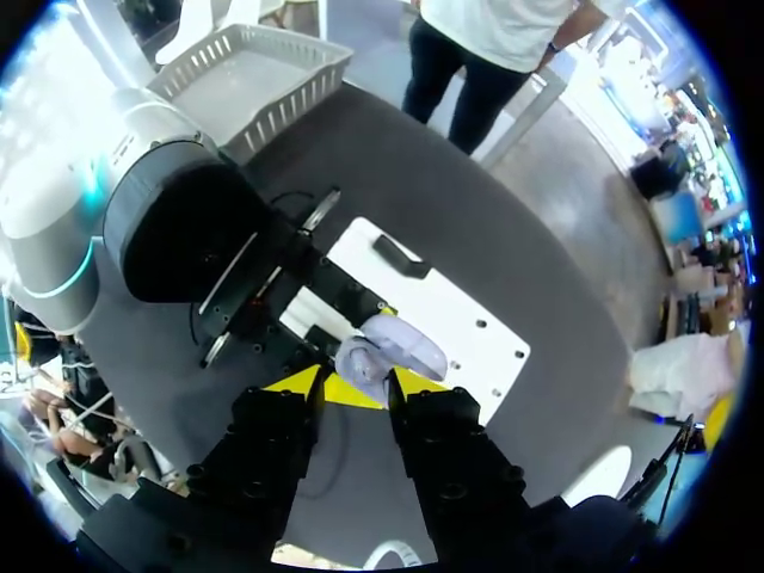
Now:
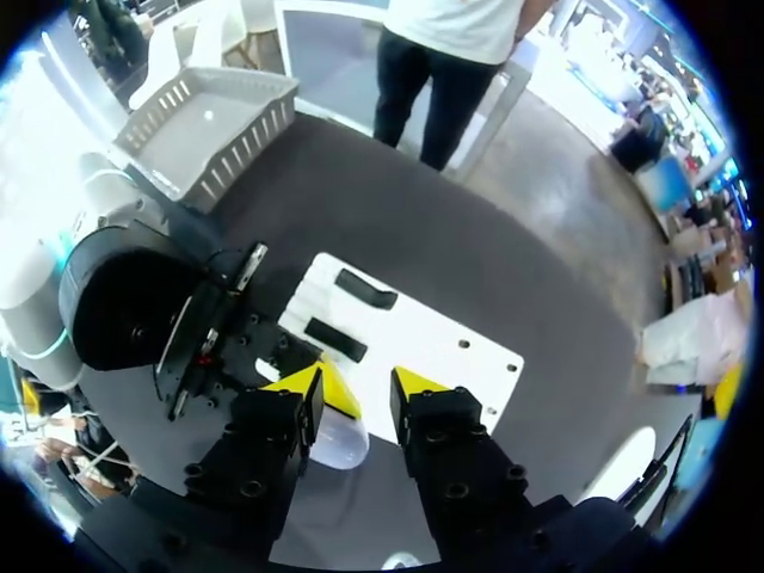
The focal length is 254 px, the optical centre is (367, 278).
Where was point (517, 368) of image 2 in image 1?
[524, 355]
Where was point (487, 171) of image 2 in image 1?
[508, 169]
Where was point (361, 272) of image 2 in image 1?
[396, 241]
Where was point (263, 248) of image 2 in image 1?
[337, 194]
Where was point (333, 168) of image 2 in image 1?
[377, 140]
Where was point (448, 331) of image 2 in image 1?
[468, 309]
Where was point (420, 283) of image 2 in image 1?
[448, 260]
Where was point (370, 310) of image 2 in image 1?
[402, 278]
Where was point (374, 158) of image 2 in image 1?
[413, 136]
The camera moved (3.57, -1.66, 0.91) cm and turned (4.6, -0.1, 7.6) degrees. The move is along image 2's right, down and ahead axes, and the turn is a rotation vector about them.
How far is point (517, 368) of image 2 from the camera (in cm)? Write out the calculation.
Same point in image 1: (524, 355)
Lens distortion: too large to triangulate
Depth by eye ≈ 26.4 cm
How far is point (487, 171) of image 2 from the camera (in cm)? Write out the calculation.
Same point in image 1: (508, 169)
Lens distortion: too large to triangulate
Depth by eye ≈ 117.2 cm
